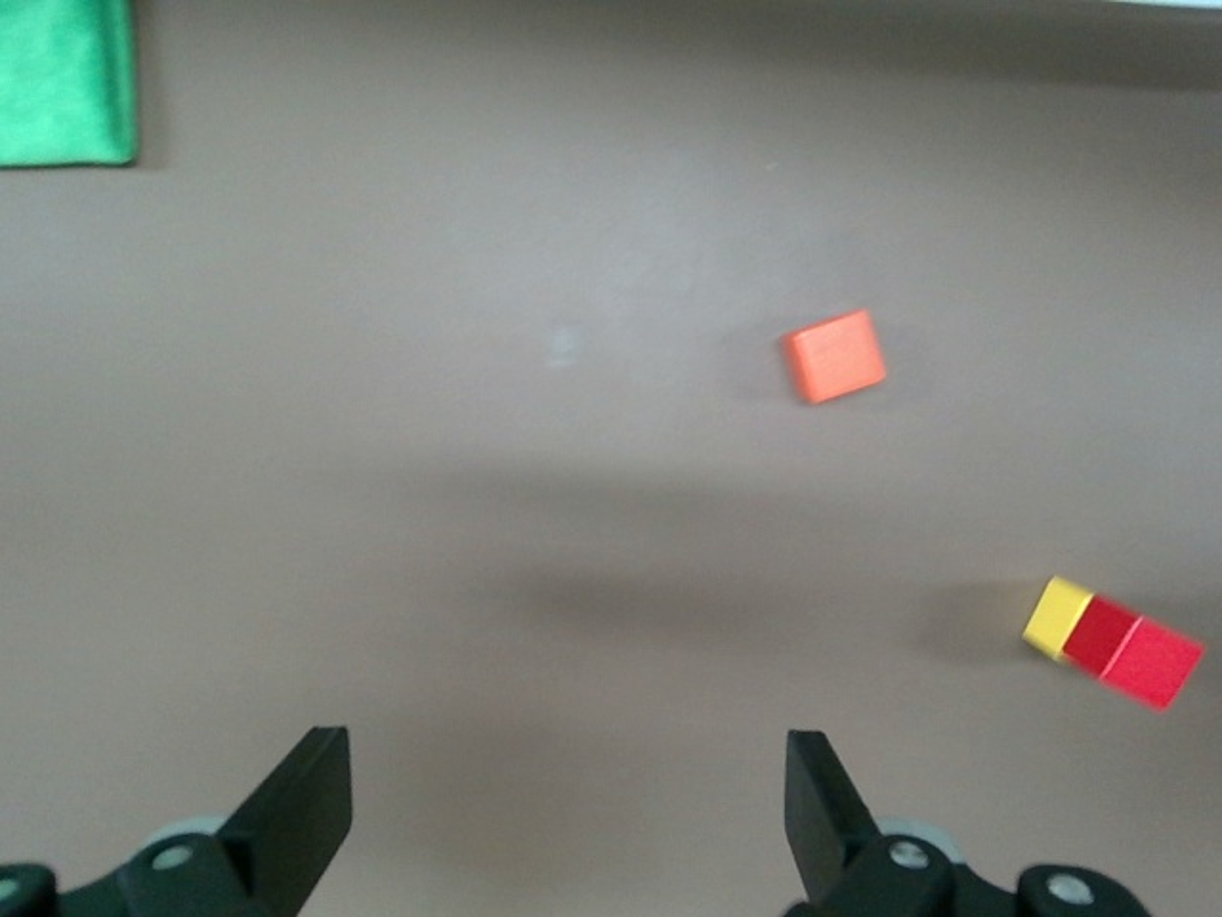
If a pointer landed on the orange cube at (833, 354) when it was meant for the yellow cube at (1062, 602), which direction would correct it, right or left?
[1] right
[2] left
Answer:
1
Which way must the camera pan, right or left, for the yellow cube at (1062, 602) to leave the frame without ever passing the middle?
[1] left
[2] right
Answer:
1
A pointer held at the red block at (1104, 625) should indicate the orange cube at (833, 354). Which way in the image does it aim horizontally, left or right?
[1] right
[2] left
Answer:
2
